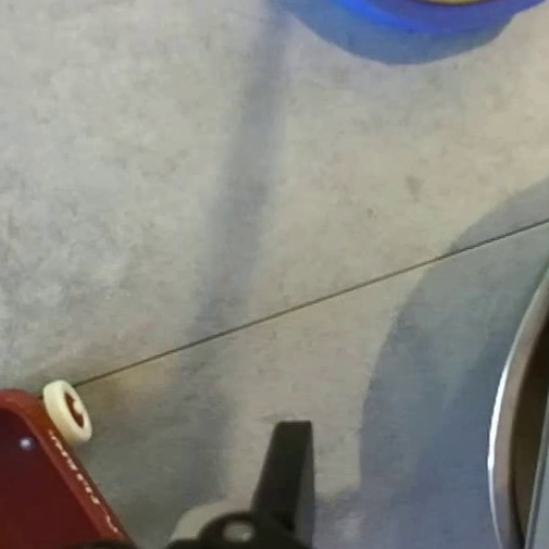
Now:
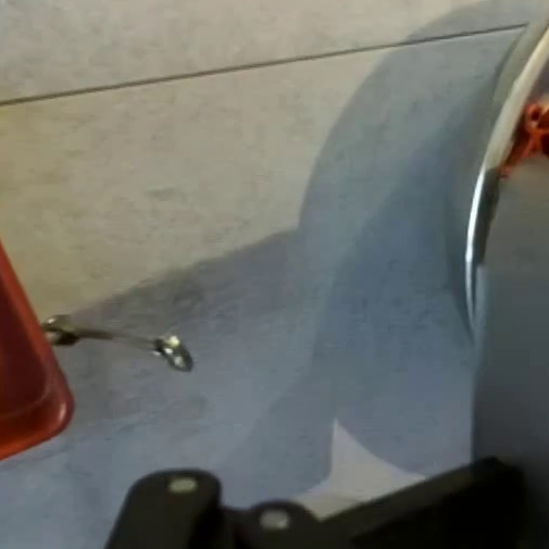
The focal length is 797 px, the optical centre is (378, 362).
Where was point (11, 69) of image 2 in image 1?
[128, 339]
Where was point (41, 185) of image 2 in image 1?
[166, 428]
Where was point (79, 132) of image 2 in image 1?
[193, 379]
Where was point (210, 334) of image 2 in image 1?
[336, 534]
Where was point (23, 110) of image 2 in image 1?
[142, 370]
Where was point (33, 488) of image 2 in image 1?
out of view
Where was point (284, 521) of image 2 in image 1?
on the gripper
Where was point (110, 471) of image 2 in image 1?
out of view
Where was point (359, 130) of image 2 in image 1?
[468, 327]
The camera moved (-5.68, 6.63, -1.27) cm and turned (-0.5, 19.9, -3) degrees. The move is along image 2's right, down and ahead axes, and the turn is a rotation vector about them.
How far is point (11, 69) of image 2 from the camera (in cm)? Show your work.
Match in image 1: (128, 339)
Lens distortion: small
Without the rotation = (128, 339) rotated by (0.5, -19.9, 3) degrees = (-227, 303)
Shift in x = -227 − 11 = -238 px
Pixels from centre = -227 − 378 = -605 px
Depth = (focal length × move right − pixels from centre × move ahead) ÷ shift = (797 × (-5.68) − (-605) × (-1.27)) ÷ (-238) = (-4526.96 − 768.35) ÷ (-238) = -5295.31 ÷ (-238) = 22.2 cm
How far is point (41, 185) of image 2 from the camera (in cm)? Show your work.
Match in image 1: (166, 428)
Lens distortion: small
Without the rotation = (166, 428) rotated by (0.5, -19.9, 3) degrees = (-179, 411)
Shift in y = 411 − 185 = 226 px
Pixels from centre = 411 − 362 = 49 px
Depth = (focal length × move down − pixels from centre × move ahead) ÷ shift = (797 × 6.63 − 49 × (-1.27)) ÷ 226 = (5284.11 − (-62.23)) ÷ 226 = 5346.34 ÷ 226 = 23.7 cm
